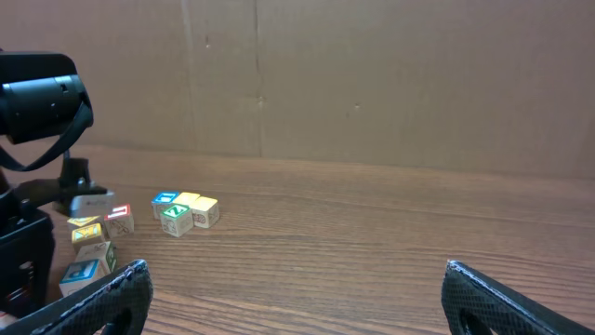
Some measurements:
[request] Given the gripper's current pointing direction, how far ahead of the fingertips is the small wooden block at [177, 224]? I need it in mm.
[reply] roughly 257 mm
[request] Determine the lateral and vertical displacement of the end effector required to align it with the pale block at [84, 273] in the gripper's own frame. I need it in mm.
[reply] 215 mm to the left, then 153 mm down
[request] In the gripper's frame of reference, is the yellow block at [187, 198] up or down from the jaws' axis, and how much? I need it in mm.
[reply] 152 mm down
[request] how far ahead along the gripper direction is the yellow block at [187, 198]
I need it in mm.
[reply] roughly 303 mm
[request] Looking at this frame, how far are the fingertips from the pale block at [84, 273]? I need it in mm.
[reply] roughly 307 mm
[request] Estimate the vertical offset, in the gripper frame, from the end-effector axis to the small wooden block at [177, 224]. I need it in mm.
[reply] 165 mm down
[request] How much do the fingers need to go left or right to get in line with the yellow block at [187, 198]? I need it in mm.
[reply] 158 mm to the left
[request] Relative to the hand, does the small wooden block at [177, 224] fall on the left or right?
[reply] left
